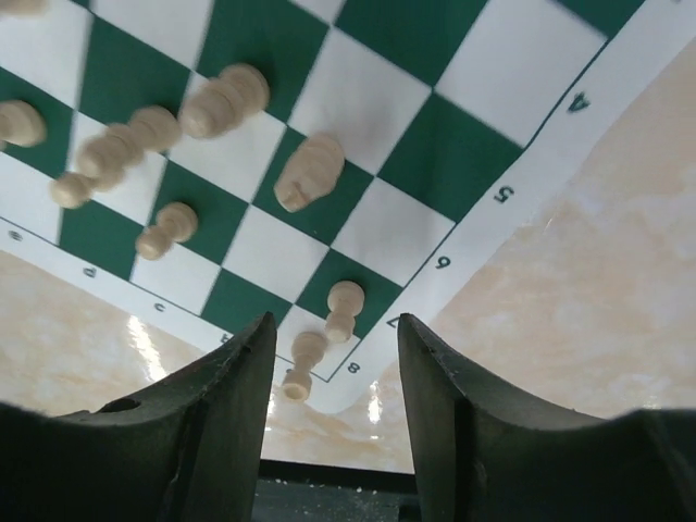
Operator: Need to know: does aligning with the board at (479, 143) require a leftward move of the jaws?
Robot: No
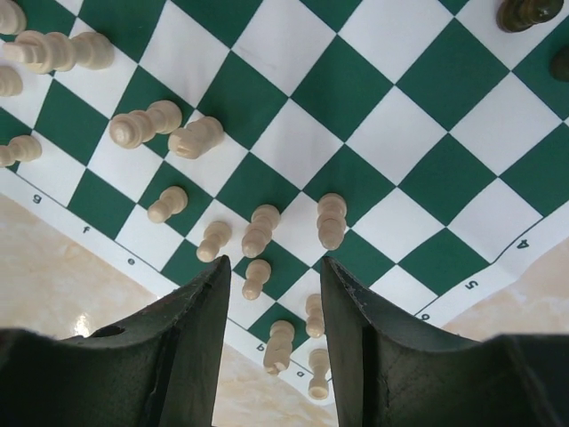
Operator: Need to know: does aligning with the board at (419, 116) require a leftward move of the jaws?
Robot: No
